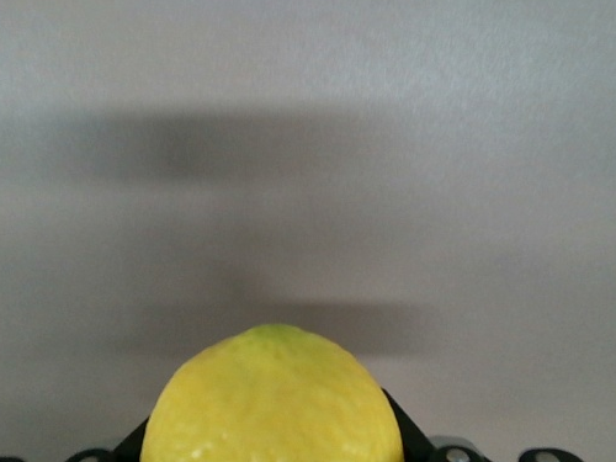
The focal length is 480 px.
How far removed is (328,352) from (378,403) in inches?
0.65

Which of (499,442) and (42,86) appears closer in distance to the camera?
(42,86)

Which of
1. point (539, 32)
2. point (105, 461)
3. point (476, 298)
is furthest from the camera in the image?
point (476, 298)

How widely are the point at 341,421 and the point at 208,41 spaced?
0.153 meters

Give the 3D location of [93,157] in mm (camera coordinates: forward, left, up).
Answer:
(201, 91, 31)

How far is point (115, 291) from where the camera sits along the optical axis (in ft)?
0.704

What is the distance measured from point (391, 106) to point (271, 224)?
69 millimetres

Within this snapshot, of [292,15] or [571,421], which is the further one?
[571,421]

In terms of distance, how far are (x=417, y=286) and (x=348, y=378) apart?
10.4 cm

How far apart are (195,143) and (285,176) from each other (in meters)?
0.040

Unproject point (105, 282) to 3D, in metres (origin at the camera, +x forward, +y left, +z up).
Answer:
(0.214, 0.091, -0.023)

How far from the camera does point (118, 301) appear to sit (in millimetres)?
216

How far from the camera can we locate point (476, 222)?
0.199 m

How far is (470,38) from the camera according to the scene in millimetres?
183

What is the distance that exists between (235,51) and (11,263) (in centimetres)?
13.8

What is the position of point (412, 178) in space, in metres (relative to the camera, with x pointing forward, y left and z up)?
(0.196, -0.043, 0.022)

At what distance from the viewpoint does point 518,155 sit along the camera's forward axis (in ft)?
0.629

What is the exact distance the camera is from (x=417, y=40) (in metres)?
0.184

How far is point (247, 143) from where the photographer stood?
0.645 ft

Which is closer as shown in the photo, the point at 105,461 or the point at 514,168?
the point at 105,461

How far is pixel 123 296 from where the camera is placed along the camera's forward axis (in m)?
0.215

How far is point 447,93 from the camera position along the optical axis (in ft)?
0.616

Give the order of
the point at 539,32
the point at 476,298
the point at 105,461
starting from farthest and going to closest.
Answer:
1. the point at 476,298
2. the point at 539,32
3. the point at 105,461
